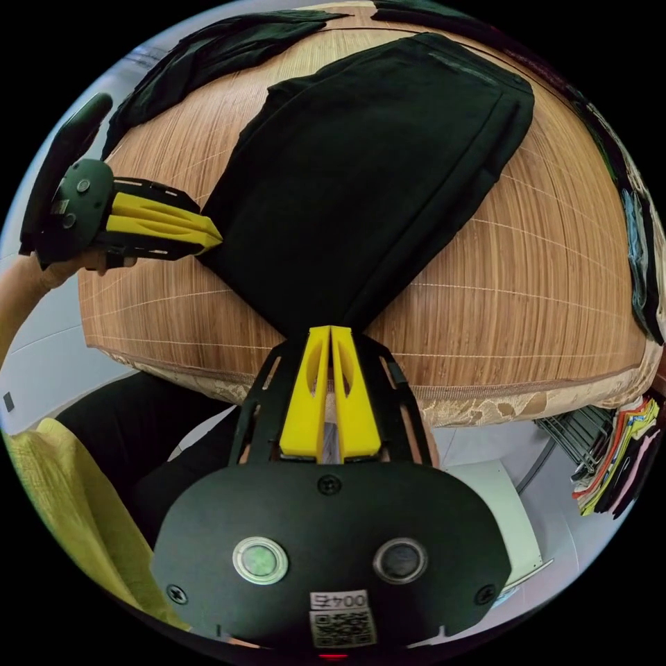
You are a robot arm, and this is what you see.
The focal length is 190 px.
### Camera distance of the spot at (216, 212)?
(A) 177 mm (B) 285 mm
(A)

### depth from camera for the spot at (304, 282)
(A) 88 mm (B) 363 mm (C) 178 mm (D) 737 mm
(C)

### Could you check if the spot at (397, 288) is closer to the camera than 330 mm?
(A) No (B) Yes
(B)

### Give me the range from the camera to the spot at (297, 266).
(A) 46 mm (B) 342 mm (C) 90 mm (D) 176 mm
(D)

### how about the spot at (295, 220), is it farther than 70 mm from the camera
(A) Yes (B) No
(A)

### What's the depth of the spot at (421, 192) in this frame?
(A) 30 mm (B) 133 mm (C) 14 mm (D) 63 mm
(B)

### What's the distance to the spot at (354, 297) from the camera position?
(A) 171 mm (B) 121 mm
(A)

